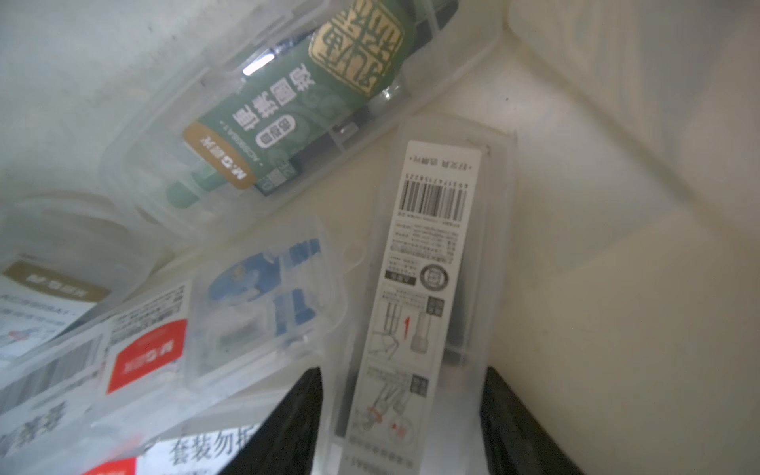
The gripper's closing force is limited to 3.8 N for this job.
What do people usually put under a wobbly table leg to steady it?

A folded piece of paper

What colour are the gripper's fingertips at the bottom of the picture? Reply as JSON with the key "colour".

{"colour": "black"}

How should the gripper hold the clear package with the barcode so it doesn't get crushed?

Gently, by its sides

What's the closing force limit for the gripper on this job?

3.8 N

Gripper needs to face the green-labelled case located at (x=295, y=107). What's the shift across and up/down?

Left 3.7 cm / up 8.2 cm.

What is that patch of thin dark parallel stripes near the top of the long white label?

A barcode

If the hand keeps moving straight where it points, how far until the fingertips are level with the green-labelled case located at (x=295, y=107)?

4.5 cm.

